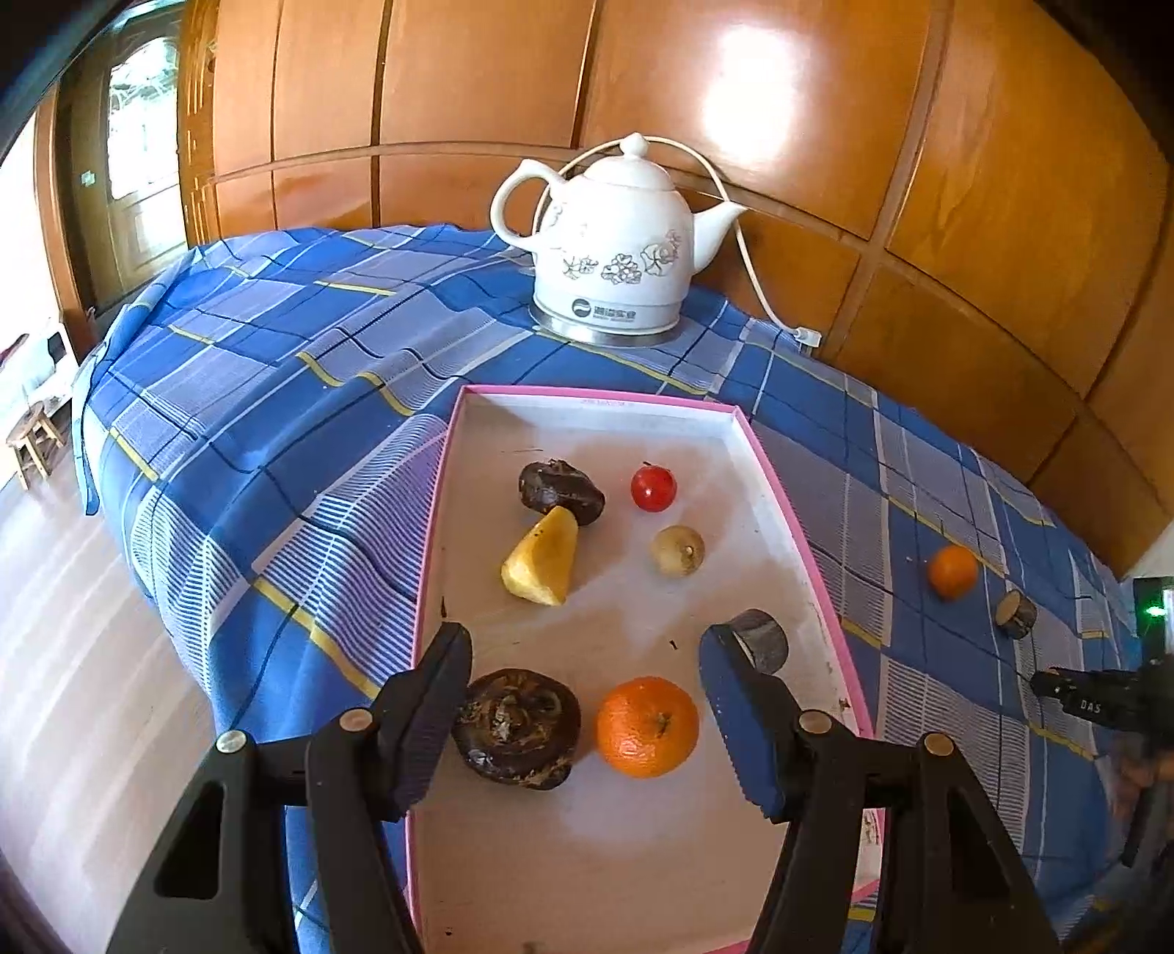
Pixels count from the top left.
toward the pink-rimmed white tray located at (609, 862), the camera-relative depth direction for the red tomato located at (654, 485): closer
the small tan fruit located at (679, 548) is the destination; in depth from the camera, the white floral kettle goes closer
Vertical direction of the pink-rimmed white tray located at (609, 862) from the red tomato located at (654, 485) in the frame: down
